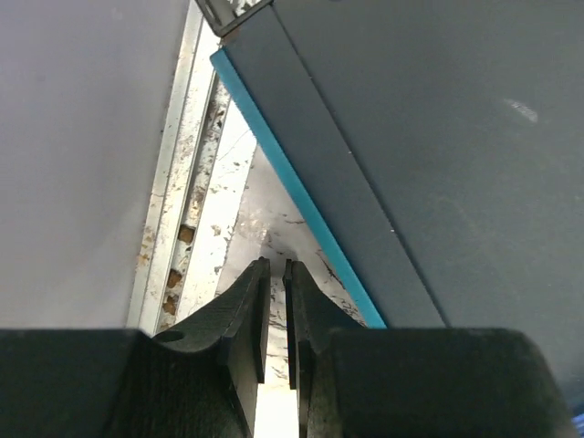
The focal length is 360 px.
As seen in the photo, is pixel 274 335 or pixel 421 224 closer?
pixel 421 224

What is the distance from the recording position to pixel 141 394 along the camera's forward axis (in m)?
0.039

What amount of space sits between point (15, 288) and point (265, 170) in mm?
99

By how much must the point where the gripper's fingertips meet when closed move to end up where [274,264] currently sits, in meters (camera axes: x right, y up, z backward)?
(-0.002, 0.001, -0.004)

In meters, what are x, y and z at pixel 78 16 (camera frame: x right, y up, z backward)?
(-0.067, 0.064, -0.110)

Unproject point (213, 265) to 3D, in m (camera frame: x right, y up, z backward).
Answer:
(-0.040, -0.020, -0.176)

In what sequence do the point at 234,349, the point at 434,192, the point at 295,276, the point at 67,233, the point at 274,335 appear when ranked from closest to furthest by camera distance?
the point at 234,349 → the point at 434,192 → the point at 295,276 → the point at 67,233 → the point at 274,335

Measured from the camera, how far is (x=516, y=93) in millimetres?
87

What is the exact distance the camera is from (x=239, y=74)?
0.092 metres

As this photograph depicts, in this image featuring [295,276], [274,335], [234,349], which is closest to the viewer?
[234,349]

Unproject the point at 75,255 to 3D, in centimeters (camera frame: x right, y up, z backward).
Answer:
(-9.4, -1.4, -15.2)

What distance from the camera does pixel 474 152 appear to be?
90 millimetres

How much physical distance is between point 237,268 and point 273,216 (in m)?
0.029

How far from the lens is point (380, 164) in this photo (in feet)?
0.308

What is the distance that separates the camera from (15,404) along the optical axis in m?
0.030

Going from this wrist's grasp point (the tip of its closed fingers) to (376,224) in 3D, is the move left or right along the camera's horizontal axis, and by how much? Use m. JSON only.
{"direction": "right", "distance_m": 0.029}

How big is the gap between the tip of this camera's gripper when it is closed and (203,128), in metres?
0.072

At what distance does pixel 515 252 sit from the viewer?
0.099 metres

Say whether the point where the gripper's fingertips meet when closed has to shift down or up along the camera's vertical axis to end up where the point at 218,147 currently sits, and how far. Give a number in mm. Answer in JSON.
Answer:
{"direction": "up", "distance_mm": 53}

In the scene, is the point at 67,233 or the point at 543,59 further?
the point at 67,233

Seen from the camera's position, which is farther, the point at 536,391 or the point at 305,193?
the point at 305,193

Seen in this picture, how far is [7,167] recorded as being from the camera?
10.3 centimetres

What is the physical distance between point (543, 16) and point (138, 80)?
0.145 m

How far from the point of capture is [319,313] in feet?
0.290

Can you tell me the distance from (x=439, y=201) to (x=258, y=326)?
0.066 metres

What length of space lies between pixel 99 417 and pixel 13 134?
0.104m

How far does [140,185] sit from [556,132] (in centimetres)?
17.7
